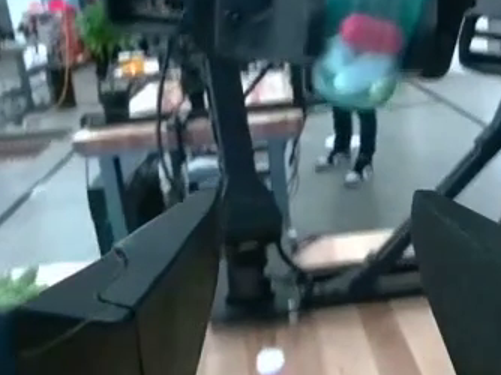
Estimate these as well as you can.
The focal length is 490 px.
teleop check: sideways distance from claw to the bottle at (270, 359) (centimeters)?
Answer: 2.2 cm to the left
Where does the bottle at (270, 359) lie vertically with respect to the gripper's line of approach, according to the wrist camera (centimeters)?
Answer: 31.3 cm down
What is the forward (approach-axis) distance from the jaw tips to the bottle at (270, 359) (centimeters)?
Answer: roughly 26.6 cm
